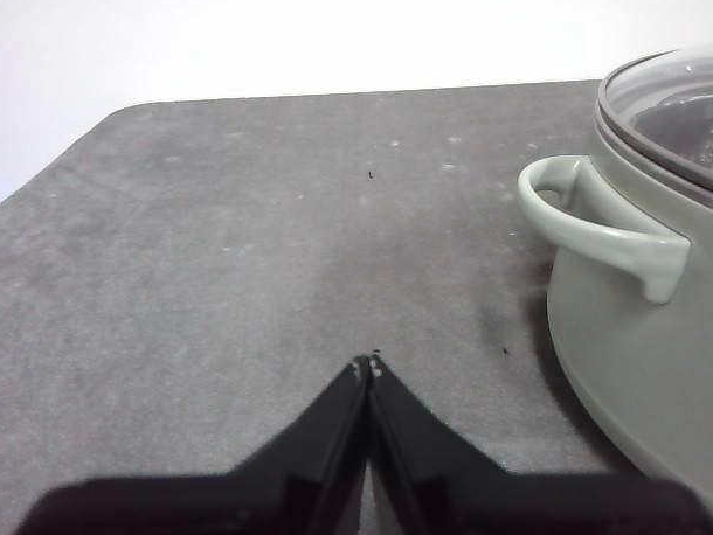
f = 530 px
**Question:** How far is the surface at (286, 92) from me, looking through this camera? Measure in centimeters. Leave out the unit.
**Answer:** 74.7

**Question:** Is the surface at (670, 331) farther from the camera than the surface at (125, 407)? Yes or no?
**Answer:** no

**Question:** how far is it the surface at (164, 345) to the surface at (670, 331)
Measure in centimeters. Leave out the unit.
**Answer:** 26.5

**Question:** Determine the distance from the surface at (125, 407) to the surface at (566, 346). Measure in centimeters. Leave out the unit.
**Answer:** 22.6

